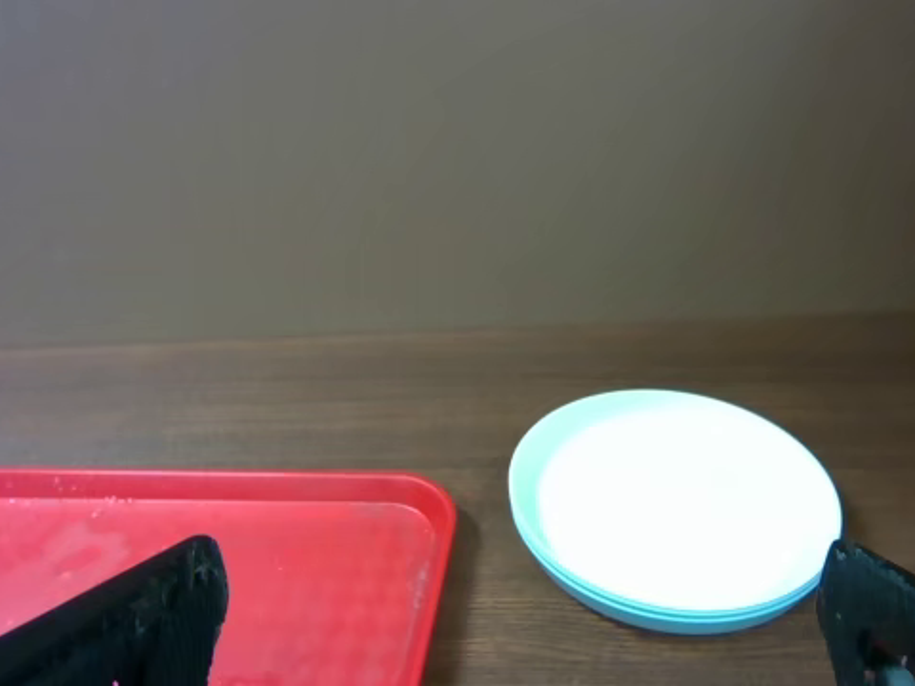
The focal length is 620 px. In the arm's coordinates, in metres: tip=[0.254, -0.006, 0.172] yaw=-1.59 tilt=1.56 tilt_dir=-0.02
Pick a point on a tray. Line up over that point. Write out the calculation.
Tray: at (334, 540)
Going straight down, the gripper lands: below the image
Error right in the image ≈ -0.119 m
Error up in the image ≈ 0.206 m
Image right, in the arm's axes = (cos(yaw), sin(yaw)) = (cos(-1.59), sin(-1.59)) = (-0.019, -1.000)
Image up, in the arm's axes = (-sin(yaw), cos(yaw)) = (1.000, -0.019)
Move = error right × image right + error up × image up = -0.119 × (-0.019, -1.000) + 0.206 × (1.000, -0.019) = (0.208, 0.115) m
New position = tip + move = (0.254, -0.006) + (0.208, 0.115) = (0.462, 0.109) m
Length of the move = √(0.208² + 0.115²) = 0.238 m
Already lined up (within 0.02 m)? 0.238 ≥ 0.02, so no
